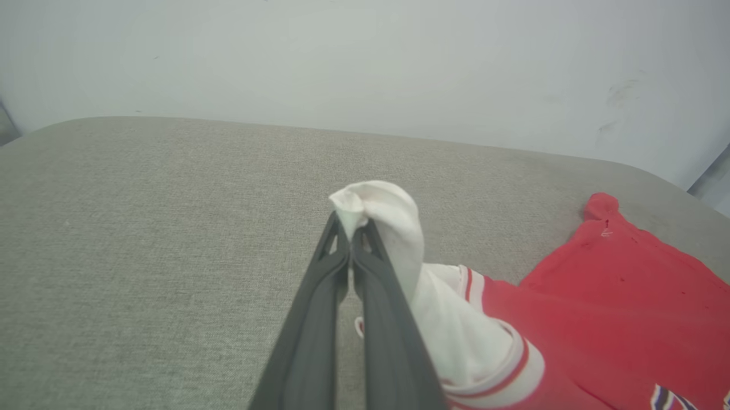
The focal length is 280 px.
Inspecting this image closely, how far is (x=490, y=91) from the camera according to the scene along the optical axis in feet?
2.087

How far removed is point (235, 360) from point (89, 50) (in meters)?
0.679

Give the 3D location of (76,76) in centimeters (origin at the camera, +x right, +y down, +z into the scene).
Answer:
(-57.1, -23.6, 52.8)

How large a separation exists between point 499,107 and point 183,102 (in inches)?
27.73

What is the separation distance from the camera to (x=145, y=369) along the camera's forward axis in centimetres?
14.3

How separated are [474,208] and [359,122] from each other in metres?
0.407

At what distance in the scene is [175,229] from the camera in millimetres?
221

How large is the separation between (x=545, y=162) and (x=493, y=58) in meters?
0.279

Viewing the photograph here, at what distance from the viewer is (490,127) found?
0.689 m

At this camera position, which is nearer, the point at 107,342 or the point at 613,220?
the point at 107,342

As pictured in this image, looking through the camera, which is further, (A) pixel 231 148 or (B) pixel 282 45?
(B) pixel 282 45

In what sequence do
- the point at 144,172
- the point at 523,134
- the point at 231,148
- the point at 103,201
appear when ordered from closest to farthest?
the point at 103,201, the point at 144,172, the point at 231,148, the point at 523,134

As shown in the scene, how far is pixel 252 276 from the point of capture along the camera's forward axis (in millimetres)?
198

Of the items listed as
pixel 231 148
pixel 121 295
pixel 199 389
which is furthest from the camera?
pixel 231 148

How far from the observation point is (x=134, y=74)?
53.9cm

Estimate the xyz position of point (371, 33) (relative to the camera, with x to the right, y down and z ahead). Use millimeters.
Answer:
(15, -315, 540)

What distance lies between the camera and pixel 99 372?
138mm

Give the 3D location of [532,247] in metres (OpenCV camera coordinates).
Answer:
(0.161, 0.050, 0.263)

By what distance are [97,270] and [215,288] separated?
0.269 ft

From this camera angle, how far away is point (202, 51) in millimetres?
528

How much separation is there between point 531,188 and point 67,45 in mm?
836

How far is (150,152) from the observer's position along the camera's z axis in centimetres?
31.4

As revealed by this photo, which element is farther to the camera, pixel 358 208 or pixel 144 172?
pixel 144 172
